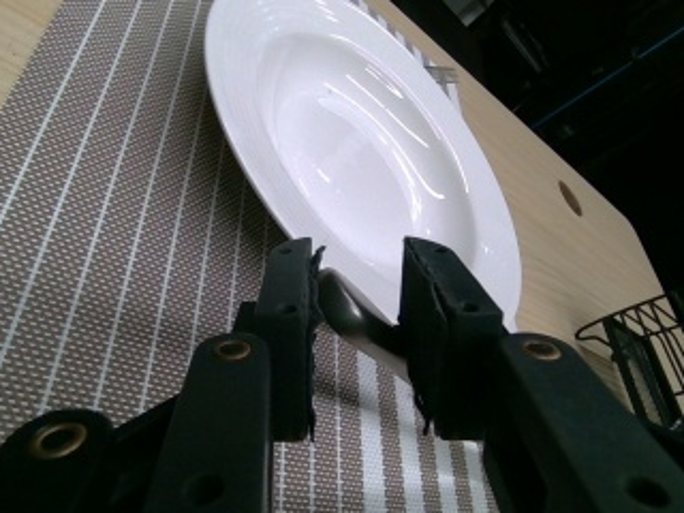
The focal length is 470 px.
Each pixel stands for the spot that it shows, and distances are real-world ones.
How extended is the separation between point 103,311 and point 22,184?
46 mm

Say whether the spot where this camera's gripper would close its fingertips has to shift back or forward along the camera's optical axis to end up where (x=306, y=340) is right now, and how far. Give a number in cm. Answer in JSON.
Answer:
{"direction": "back", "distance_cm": 3.5}

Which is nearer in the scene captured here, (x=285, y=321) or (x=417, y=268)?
(x=285, y=321)

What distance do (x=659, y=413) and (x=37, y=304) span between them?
419 millimetres

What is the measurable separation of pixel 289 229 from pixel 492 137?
0.367 metres

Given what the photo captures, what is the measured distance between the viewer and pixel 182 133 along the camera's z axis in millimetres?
189

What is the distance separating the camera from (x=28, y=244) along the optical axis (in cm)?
13.0

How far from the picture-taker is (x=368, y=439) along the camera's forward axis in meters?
0.186

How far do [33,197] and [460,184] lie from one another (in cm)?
23.1

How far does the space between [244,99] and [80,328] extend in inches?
4.09

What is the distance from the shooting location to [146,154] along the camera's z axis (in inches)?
6.78

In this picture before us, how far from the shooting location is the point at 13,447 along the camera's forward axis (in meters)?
0.053

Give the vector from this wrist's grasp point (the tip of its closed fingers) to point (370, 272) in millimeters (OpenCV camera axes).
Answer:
(7, -1, 78)

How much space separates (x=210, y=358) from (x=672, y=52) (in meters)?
2.574

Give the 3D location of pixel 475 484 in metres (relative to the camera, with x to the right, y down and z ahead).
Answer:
(0.062, 0.106, 0.217)

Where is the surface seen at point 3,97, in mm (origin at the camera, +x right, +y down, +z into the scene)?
(-109, -51, 144)

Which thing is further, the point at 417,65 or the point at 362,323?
the point at 417,65

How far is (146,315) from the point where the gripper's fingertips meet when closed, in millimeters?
75

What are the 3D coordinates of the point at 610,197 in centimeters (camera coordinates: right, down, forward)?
(90.6, -19.9, 160.5)

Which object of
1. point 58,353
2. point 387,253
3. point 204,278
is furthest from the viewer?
point 387,253

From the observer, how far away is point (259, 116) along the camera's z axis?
0.188 m

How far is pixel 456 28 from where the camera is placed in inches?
52.22

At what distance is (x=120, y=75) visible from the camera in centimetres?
18.1

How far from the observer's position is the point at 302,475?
0.520 feet

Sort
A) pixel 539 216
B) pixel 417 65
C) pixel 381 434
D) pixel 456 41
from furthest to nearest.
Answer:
pixel 456 41 > pixel 539 216 > pixel 417 65 > pixel 381 434

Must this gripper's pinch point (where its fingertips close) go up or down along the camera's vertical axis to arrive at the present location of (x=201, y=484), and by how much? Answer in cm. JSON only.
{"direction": "down", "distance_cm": 1.7}

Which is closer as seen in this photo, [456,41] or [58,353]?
[58,353]
